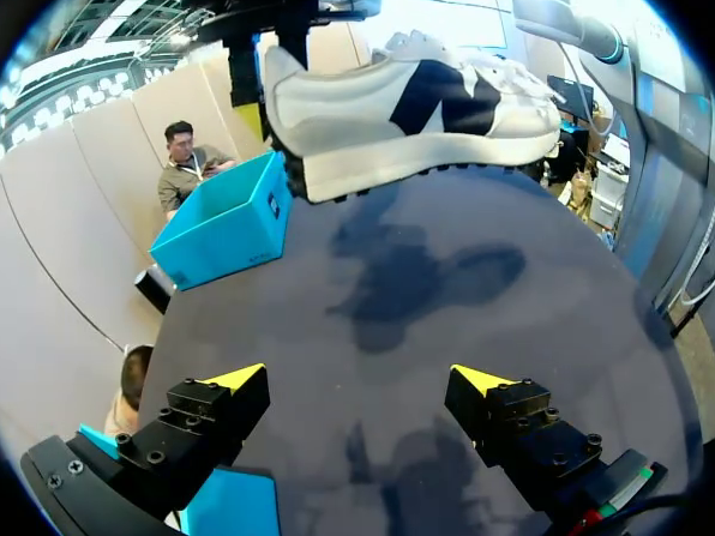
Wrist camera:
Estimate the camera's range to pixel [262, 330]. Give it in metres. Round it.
0.38 m
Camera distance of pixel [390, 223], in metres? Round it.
0.51 m
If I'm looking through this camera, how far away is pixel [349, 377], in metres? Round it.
0.30 m
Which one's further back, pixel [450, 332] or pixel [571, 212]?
pixel [571, 212]
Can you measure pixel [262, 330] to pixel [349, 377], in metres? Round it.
0.17 m
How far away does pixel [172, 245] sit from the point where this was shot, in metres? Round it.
0.44 m
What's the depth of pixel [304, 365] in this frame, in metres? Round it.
0.32 m
